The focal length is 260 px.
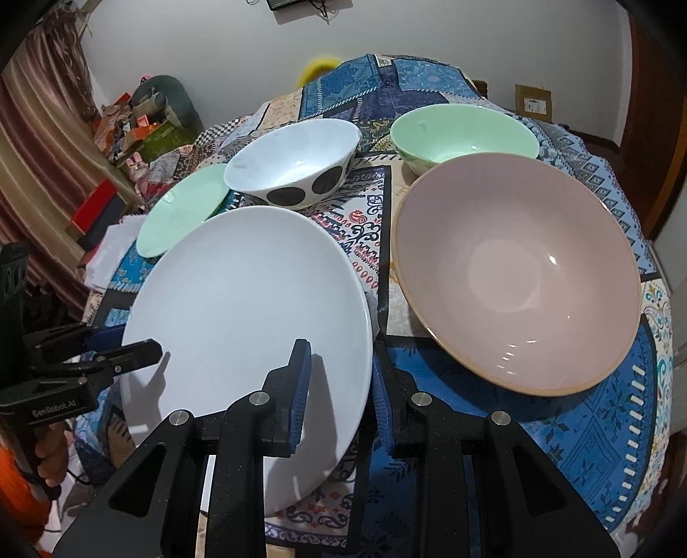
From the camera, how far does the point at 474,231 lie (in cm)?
16.6

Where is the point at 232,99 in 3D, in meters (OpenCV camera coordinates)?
(-0.655, -1.178, 1.288)

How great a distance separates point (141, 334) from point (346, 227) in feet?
0.606

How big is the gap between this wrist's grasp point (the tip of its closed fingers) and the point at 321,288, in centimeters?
3.6

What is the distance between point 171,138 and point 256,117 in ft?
3.301

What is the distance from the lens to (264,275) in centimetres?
15.4

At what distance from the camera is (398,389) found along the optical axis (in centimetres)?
8.4

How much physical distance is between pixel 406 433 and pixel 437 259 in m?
0.113

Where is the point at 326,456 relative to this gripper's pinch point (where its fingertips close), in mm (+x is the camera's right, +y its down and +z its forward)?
(-5, 38, -31)

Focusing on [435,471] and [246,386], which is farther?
[246,386]

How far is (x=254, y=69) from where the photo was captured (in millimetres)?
1119

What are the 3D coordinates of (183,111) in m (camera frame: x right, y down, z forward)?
(-0.961, -1.098, 1.204)

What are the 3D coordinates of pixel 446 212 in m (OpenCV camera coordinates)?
(0.071, -0.047, 0.156)

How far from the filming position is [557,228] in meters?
0.134

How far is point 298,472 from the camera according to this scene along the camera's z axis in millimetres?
99

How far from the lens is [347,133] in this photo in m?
0.244

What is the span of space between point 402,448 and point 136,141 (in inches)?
69.30

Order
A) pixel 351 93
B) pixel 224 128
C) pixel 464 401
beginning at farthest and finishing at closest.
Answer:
pixel 224 128 → pixel 351 93 → pixel 464 401

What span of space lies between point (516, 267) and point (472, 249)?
35 millimetres

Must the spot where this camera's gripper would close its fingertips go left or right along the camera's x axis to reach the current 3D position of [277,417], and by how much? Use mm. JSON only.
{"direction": "left", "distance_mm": 18}

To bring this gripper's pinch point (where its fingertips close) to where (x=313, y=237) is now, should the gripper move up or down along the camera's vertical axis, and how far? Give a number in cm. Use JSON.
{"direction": "up", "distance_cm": 6.2}

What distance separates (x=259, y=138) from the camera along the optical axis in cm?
27.7

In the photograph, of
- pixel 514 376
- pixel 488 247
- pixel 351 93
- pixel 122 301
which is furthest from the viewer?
pixel 351 93

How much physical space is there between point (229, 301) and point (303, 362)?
0.084 m

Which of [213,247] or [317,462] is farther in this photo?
[213,247]

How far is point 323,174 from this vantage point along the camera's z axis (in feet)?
0.665

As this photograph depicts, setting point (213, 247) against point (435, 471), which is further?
point (213, 247)
